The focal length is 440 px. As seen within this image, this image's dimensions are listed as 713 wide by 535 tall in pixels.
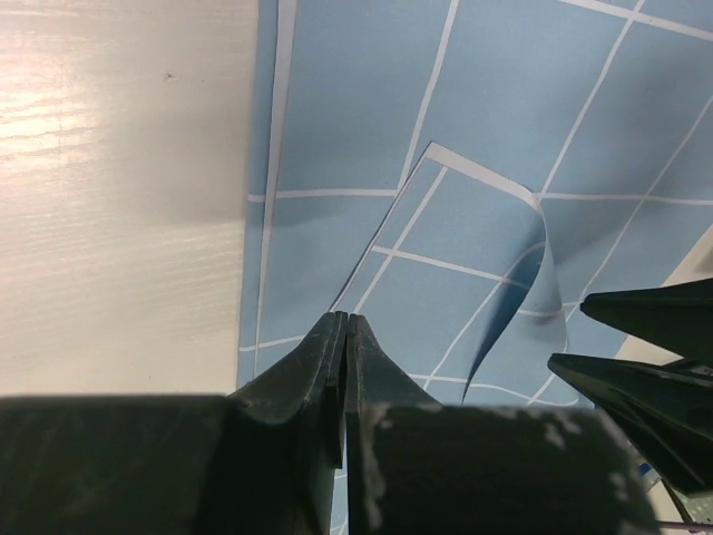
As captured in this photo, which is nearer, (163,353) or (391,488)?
(391,488)

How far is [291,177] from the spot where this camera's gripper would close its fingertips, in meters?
0.059

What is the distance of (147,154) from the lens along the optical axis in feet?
0.477

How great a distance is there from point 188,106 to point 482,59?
10.9cm

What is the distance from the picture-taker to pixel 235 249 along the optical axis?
7.15 inches

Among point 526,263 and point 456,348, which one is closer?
point 526,263

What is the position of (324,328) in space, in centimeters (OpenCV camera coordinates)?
(-0.9, 1.6, 12.4)

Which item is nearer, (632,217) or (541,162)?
(541,162)

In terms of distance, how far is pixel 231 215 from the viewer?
0.171 meters

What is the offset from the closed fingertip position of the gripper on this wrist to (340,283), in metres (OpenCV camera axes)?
(-0.004, -0.009, 0.067)

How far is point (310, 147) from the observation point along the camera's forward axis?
0.165 meters

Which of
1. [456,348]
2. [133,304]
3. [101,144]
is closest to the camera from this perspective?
[101,144]

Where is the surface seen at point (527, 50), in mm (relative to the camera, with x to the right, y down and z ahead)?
(67, -86, 171)

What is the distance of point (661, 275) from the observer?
32.3cm

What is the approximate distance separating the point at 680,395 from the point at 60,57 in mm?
236

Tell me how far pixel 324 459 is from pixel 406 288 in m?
0.160

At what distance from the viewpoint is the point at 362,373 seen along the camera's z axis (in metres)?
0.092

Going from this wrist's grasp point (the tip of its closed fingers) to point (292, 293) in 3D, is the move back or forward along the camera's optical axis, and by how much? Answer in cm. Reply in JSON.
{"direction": "forward", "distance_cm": 6.0}

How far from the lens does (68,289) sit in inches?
6.55

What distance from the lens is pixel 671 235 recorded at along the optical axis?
29.3 centimetres

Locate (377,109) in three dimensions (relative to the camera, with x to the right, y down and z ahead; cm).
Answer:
(0.8, -6.0, 16.5)

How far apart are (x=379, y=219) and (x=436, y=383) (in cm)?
15.9

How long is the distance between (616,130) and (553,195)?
0.042m

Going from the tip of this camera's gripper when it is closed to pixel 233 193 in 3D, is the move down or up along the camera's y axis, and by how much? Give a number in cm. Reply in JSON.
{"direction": "up", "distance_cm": 4.5}

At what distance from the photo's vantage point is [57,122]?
0.130 m

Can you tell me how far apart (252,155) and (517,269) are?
0.171 meters

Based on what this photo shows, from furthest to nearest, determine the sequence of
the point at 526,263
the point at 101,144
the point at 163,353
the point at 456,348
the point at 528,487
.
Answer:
the point at 456,348 > the point at 526,263 > the point at 163,353 > the point at 101,144 > the point at 528,487
